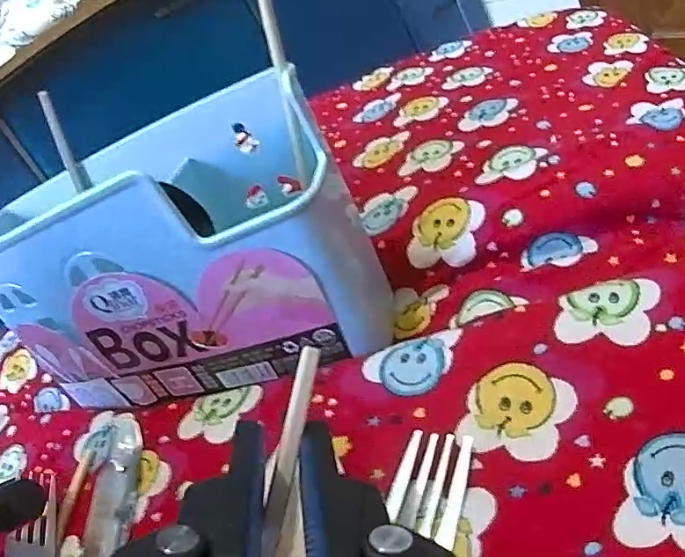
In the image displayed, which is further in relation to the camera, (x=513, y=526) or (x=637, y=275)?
(x=637, y=275)

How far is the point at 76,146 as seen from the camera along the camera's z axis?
0.695 m

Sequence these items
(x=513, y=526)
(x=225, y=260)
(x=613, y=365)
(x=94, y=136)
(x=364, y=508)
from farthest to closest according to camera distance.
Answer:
(x=94, y=136), (x=225, y=260), (x=613, y=365), (x=513, y=526), (x=364, y=508)

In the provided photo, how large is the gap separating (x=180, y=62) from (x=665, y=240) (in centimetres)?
78.0

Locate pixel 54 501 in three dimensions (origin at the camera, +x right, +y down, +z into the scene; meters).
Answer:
(-0.137, 0.108, 0.217)

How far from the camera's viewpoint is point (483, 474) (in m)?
0.150

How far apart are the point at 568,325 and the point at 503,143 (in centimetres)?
14.1

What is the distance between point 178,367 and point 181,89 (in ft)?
2.260

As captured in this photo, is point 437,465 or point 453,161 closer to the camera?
point 437,465

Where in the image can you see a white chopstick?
(300,393)

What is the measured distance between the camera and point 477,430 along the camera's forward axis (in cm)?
16.3

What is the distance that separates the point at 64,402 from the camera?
31.6cm

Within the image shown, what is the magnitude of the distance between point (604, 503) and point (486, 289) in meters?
0.123

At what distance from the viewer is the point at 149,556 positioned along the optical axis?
6.7 centimetres

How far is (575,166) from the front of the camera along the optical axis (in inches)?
9.35

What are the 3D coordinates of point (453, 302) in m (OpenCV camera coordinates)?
(0.050, 0.010, 0.241)

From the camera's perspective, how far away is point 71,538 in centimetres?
19.8

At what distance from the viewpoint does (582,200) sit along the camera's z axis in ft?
0.737
